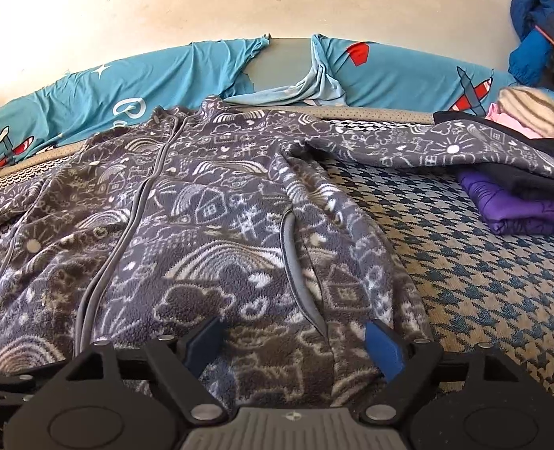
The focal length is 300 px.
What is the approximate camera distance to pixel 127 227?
24.5 cm

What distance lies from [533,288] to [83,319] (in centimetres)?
33.0

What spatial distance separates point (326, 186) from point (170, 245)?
143 millimetres

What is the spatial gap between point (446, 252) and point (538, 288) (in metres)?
0.091

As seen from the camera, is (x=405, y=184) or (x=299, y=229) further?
(x=405, y=184)

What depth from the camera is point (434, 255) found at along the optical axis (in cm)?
20.7

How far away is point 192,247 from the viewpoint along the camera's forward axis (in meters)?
0.201

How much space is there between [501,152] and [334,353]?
0.896ft

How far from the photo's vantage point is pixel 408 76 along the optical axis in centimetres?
54.5

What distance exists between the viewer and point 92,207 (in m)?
0.292

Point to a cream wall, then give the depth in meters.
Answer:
[250,10], 0.533 meters

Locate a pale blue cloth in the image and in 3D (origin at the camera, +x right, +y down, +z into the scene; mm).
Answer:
[302, 90], at (46, -257, 523)

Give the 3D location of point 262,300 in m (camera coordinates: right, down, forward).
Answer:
(-0.009, 0.043, 0.168)

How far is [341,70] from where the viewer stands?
53.5 centimetres

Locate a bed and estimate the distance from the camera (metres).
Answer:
(490, 281), 0.178 metres

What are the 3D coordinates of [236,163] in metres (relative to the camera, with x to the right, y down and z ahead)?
(-0.048, -0.073, 0.345)

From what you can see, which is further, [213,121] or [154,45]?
[154,45]

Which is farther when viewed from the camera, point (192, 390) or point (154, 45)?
point (154, 45)

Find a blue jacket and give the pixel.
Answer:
(537, 38)

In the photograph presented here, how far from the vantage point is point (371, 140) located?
14.40 inches

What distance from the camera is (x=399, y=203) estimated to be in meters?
0.281
